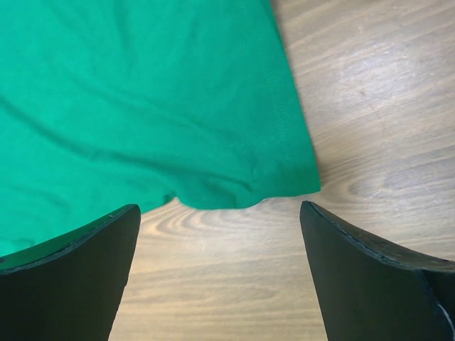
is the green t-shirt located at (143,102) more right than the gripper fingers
no

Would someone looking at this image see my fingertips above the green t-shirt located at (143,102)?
No.

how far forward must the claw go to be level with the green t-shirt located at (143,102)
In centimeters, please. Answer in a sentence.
The axial distance from the jaws to the green t-shirt located at (143,102) is 13.4 cm.

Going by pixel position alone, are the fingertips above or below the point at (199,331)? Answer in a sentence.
In the image, the fingertips are above the point at (199,331).

